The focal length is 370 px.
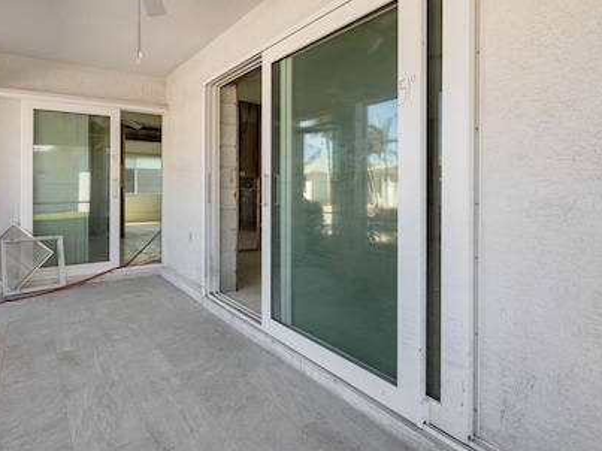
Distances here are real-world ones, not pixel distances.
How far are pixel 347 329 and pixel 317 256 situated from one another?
452 mm

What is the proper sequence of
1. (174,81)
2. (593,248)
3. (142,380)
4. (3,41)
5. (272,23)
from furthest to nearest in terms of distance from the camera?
(174,81)
(3,41)
(272,23)
(142,380)
(593,248)

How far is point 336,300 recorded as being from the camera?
2147 millimetres

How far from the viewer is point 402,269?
1705 mm

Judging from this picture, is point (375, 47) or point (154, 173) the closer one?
point (375, 47)

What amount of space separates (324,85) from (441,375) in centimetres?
158

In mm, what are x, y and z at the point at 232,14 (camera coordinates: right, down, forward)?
(-570, -1719, 2864)

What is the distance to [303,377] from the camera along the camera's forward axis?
2.23 meters

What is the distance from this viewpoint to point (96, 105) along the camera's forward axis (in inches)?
161

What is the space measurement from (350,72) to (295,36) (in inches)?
22.4

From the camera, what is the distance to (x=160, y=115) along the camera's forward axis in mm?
4785

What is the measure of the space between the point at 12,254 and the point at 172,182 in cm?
181

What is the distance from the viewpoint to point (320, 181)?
2190 millimetres

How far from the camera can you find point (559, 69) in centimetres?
127

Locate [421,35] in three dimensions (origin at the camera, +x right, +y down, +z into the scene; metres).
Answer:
(0.50, -0.81, 1.57)

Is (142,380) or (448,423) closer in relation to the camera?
(448,423)

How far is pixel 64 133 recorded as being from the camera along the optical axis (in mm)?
4004

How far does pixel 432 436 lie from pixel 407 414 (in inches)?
5.3

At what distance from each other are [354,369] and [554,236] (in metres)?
1.14

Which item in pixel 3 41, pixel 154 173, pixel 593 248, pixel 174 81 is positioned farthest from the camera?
pixel 154 173

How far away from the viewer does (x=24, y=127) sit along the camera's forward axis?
3.70 meters

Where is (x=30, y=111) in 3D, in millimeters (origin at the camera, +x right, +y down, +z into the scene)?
(-2954, -1251, 3712)

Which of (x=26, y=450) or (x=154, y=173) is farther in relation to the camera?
(x=154, y=173)
